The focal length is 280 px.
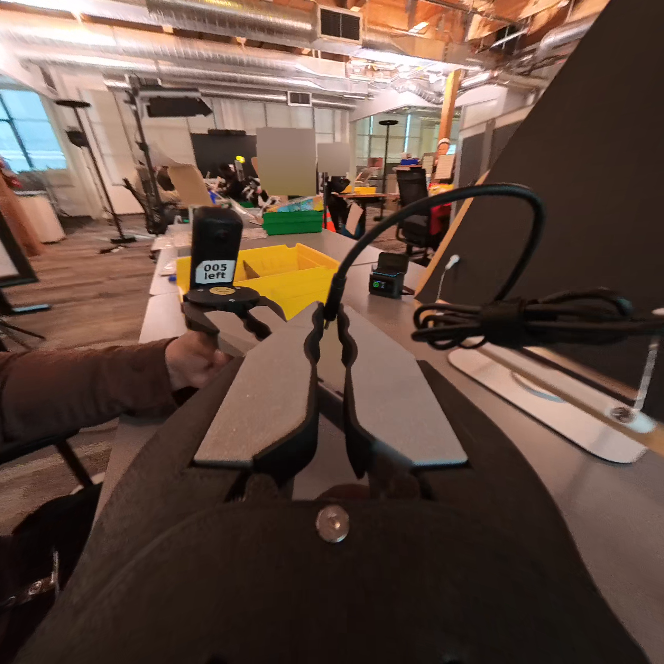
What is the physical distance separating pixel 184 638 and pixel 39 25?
21.582 feet

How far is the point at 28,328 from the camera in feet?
7.010

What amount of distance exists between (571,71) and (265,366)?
1.703 feet

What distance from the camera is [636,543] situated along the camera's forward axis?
8.78 inches

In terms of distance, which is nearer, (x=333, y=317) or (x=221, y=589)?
(x=221, y=589)

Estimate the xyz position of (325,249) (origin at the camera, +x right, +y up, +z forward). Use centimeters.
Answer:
(-2.6, 31.6, 107.1)

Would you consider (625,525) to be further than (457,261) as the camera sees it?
No

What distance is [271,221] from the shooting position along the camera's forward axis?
128.7 cm

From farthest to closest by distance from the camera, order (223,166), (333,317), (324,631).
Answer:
(223,166)
(333,317)
(324,631)

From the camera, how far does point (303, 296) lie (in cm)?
53.9

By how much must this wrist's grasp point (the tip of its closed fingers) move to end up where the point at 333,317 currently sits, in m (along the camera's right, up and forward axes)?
(0.001, -0.007, -0.012)

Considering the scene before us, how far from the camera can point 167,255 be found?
40.18 inches

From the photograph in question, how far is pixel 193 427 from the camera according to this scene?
7.1cm

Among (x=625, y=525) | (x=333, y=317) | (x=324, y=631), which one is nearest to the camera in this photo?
(x=324, y=631)

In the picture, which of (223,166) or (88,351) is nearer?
(88,351)

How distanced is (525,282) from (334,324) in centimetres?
31.8

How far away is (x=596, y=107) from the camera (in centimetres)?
30.6

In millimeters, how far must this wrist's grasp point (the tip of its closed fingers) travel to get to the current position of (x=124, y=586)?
126

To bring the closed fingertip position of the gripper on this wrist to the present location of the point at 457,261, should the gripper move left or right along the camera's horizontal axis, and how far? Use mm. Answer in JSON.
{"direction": "right", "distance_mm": 172}

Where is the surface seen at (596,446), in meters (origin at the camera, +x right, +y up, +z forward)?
(0.282, -0.122, 0.297)

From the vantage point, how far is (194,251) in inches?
10.89

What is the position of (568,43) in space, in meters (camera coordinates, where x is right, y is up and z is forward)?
(3.615, 4.425, 4.266)

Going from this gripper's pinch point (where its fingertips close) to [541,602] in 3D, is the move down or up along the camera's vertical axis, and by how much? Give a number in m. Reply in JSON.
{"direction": "down", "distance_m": 0.055}

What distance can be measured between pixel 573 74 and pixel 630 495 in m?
0.467

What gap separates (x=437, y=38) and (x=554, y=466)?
6726mm

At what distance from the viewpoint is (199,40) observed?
4.607 m

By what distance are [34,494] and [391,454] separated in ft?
5.051
